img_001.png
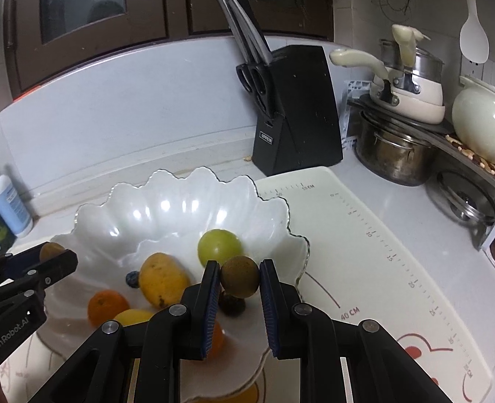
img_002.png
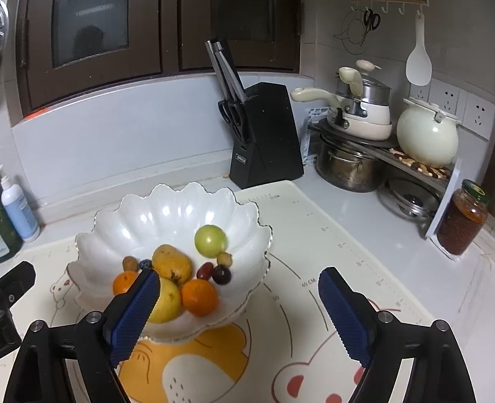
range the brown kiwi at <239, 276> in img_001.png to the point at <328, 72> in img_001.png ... 343 mm.
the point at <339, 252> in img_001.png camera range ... 268 mm.
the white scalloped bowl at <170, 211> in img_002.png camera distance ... 381 mm.
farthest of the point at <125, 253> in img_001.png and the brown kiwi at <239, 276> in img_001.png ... The point at <125, 253> in img_001.png.
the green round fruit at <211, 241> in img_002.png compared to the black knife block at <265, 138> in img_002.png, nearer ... The green round fruit.
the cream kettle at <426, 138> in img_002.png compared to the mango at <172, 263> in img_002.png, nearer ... The mango.
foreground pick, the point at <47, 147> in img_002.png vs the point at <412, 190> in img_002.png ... The point at <47, 147> in img_002.png.
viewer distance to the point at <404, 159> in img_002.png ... 390 mm.
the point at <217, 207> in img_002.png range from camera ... 378 mm.
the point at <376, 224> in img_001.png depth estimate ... 304 mm.
